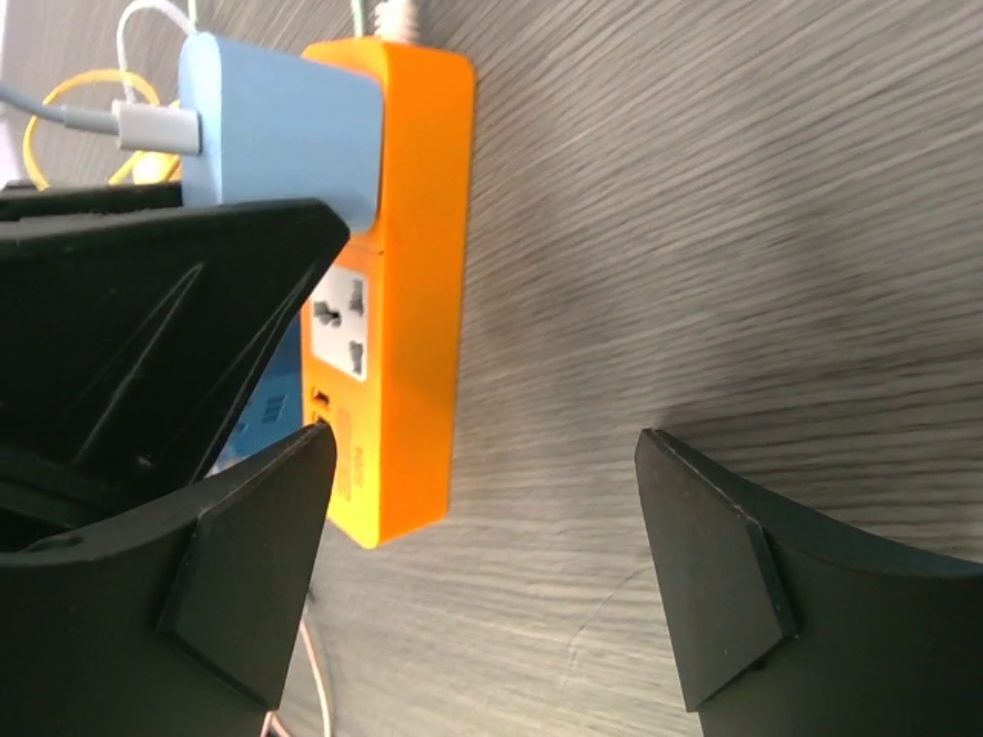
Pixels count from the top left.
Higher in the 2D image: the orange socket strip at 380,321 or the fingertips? the orange socket strip at 380,321
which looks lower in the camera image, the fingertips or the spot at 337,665 the spot at 337,665
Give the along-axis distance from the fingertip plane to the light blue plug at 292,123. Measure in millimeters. 50 mm
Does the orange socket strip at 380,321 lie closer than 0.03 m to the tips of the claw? no
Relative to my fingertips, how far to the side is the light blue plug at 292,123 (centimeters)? left: 4.4 cm
